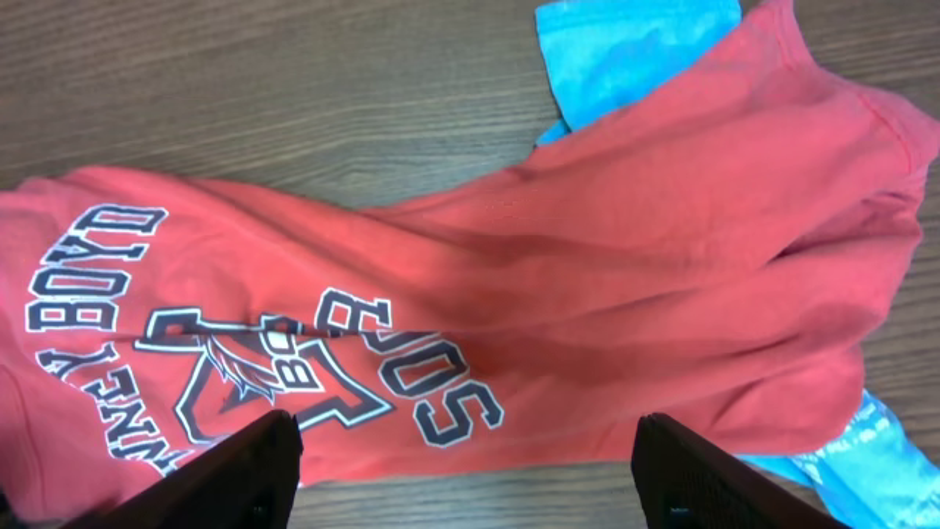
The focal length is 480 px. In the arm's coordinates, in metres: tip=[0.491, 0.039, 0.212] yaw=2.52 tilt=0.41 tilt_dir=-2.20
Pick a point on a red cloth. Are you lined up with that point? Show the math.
Red cloth: at (657, 272)
Going straight down, the gripper lands at: (466, 313)
Offset right in the image ≈ 0.112 m
Offset up in the image ≈ 0.025 m
Image right, in the arm's axes = (cos(yaw), sin(yaw)) = (cos(2.52), sin(2.52)) = (-0.813, 0.582)
Image up, in the arm's axes = (-sin(yaw), cos(yaw)) = (-0.582, -0.813)
Move = offset right × image right + offset up × image up = 0.112 × (-0.813, 0.582) + 0.025 × (-0.582, -0.813) = (-0.106, 0.045) m
Goal = tip + move = (0.491, 0.039) + (-0.106, 0.045) = (0.385, 0.084) m
Length of the move = √((-0.106)² + 0.045²) = 0.115 m
Lined up (within 0.02 m)? 0.115 ≥ 0.02, so no
